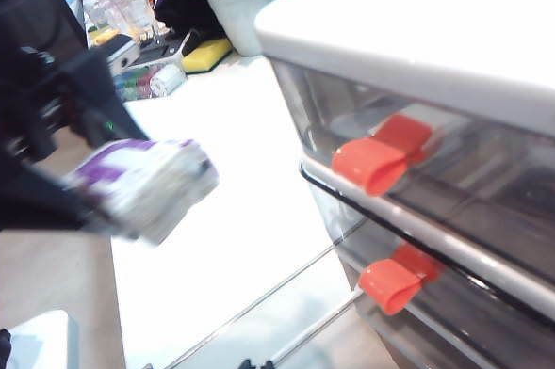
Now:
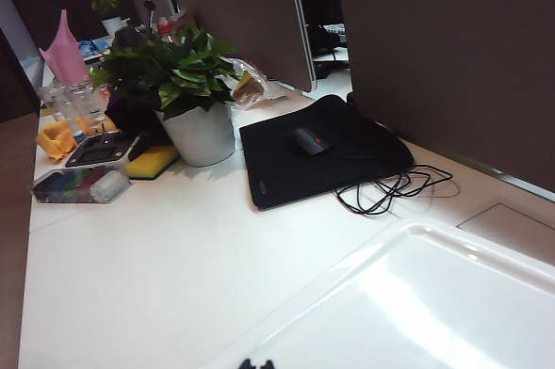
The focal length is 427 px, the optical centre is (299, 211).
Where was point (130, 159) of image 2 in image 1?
[184, 54]
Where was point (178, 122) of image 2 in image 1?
[231, 2]
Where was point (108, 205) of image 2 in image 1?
[169, 96]
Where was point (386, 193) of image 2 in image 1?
hidden
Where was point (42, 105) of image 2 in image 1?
[90, 30]
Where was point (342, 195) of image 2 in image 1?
hidden
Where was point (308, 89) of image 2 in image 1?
out of view
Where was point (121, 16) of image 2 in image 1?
out of view
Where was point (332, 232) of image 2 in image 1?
hidden
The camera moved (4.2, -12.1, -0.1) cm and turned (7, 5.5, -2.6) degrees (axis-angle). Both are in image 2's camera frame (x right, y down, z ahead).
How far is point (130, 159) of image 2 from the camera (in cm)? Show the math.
Same point in image 1: (184, 54)
Lens distortion: small
Corrected for the turn = (184, 54) rotated by (-7, -5.5, 2.6) degrees = (150, 101)
Shift in y = 101 − 159 = -58 px
Pixels from centre = 101 − 211 = -110 px
Depth = (focal length × move down − pixels from centre × move ahead) ÷ shift = (427 × (-12.1) − (-110) × (-0.1)) ÷ (-58) = (-5166.7 − 11) ÷ (-58) = -5177.7 ÷ (-58) = 89.3 cm
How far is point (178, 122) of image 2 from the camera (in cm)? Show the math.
Same point in image 1: (231, 2)
Lens distortion: small
Corrected for the turn = (231, 2) rotated by (-7, -5.5, 2.6) degrees = (201, 57)
Shift in y = 57 − 122 = -65 px
Pixels from centre = 57 − 211 = -154 px
Depth = (focal length × move down − pixels from centre × move ahead) ÷ shift = (427 × (-12.1) − (-154) × (-0.1)) ÷ (-65) = (-5166.7 − 15.4) ÷ (-65) = -5182.1 ÷ (-65) = 79.7 cm
